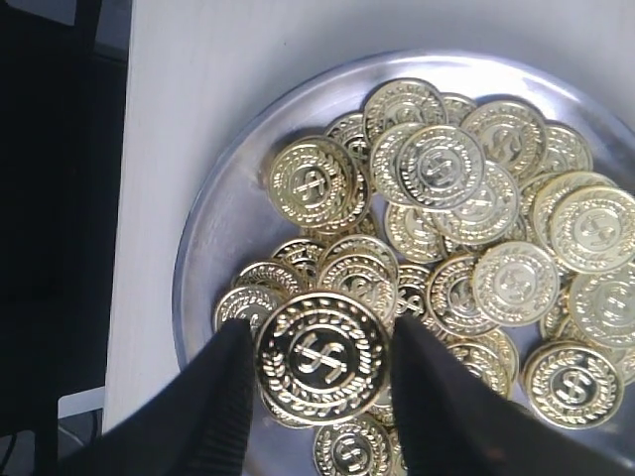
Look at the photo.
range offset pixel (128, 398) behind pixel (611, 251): 3.4 cm
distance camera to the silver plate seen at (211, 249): 21.0 cm
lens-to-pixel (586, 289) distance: 19.3 cm
